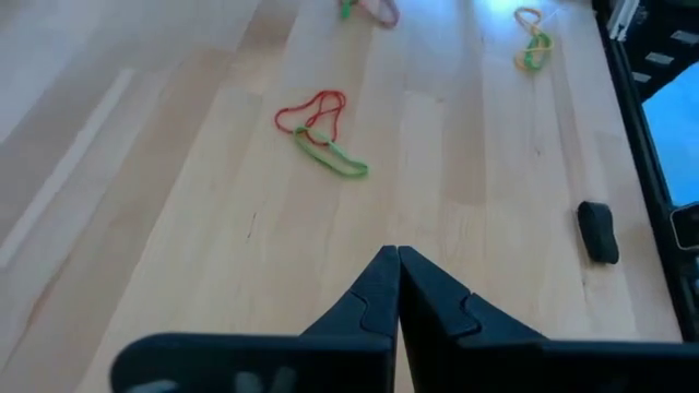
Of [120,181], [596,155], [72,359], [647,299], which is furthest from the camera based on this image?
[596,155]

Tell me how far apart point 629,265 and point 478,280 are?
0.16m

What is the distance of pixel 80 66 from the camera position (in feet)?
1.11

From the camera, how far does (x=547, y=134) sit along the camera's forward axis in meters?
0.40

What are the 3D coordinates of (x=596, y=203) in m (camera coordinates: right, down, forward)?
(0.244, 0.003, 0.349)

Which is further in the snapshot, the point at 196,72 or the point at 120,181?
the point at 196,72

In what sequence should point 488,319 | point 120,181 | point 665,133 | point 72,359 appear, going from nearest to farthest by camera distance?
point 488,319, point 72,359, point 120,181, point 665,133

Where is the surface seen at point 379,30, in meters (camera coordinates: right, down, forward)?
(0.033, -0.211, 0.437)

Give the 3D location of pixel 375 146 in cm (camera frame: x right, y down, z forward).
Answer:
(2.3, -5.3, 35.4)

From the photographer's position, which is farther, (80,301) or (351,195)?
(351,195)

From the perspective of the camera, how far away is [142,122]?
32.2 centimetres

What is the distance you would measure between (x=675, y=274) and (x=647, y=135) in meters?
0.18

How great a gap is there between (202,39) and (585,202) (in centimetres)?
43.4

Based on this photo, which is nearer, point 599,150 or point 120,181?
point 120,181

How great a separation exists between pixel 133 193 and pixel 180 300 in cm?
10.1

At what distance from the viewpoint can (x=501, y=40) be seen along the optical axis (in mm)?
470

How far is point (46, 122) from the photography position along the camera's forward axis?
306 millimetres

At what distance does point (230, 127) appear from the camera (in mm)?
336

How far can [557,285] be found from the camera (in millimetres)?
319

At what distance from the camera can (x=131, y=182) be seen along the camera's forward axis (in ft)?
0.97

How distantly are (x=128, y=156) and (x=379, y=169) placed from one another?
224mm

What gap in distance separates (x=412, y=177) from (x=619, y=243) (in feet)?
0.73

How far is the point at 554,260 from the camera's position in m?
0.33
